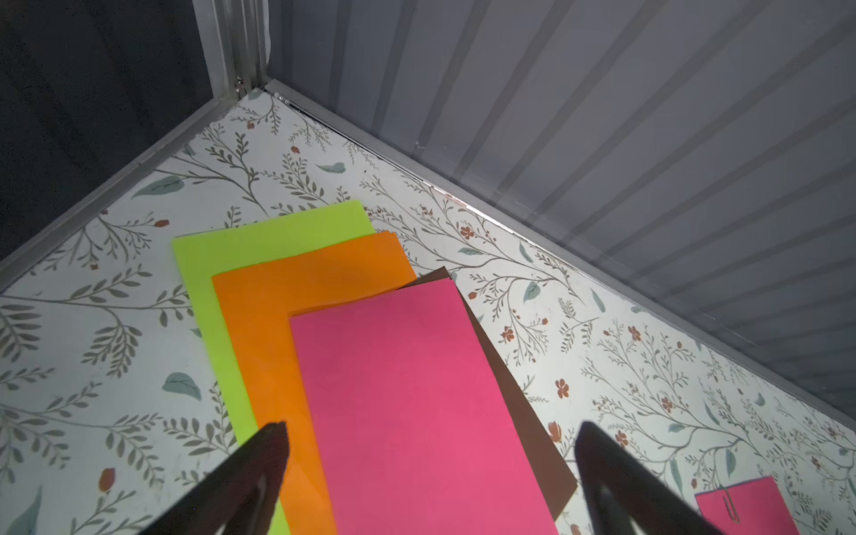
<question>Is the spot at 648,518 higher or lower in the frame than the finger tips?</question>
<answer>Lower</answer>
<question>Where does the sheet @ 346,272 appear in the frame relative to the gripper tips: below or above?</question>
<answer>Above</answer>
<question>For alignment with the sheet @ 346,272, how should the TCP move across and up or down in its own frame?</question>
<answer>Left: 7.0 cm and down: 3.3 cm</answer>
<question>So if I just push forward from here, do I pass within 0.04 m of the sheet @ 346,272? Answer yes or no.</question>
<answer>No</answer>
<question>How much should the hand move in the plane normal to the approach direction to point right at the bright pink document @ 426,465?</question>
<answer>Left: 0.1 cm and down: 12.9 cm</answer>
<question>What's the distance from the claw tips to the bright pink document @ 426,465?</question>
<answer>14.7 cm</answer>
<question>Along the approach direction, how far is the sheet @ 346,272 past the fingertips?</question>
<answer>16.8 cm</answer>
